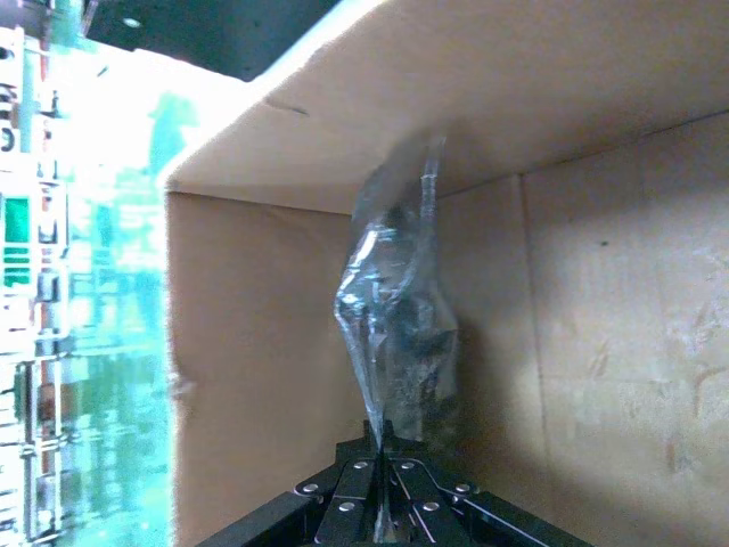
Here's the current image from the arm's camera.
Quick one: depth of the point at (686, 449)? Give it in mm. 191 mm
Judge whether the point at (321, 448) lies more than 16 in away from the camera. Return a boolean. false
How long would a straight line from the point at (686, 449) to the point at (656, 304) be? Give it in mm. 63 mm
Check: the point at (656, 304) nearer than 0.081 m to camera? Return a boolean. false
